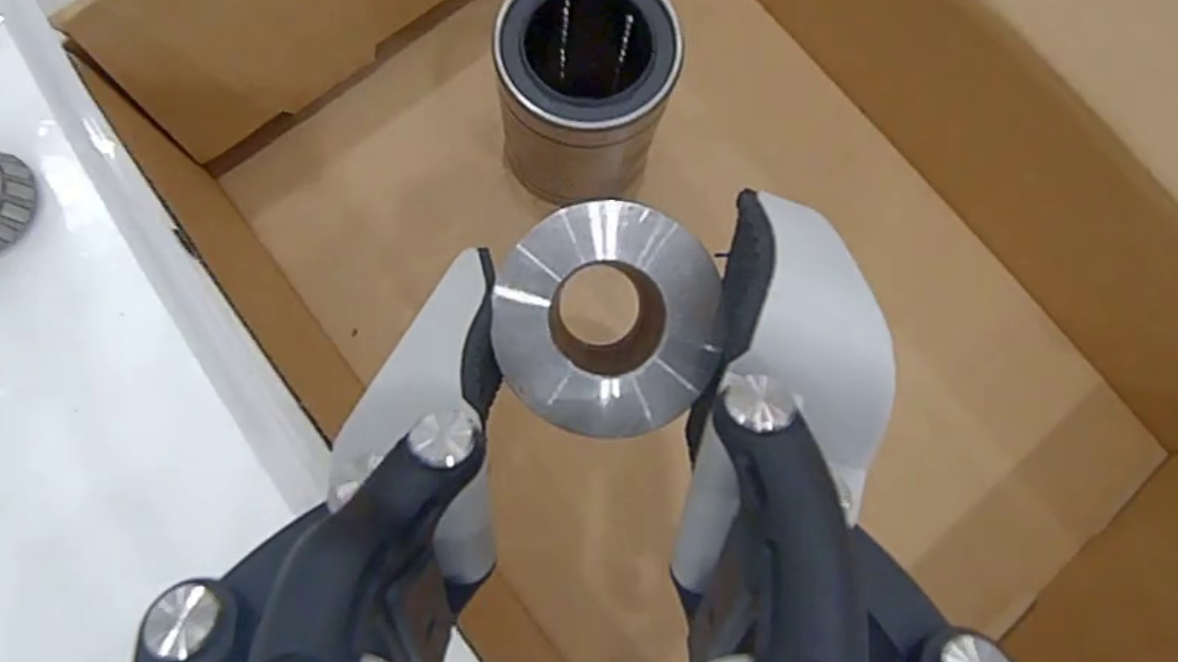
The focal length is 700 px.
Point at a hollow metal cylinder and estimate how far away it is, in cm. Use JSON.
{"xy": [589, 43], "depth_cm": 20.6}
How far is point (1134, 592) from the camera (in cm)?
19.1
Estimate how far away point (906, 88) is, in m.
0.23
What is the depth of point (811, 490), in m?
0.08
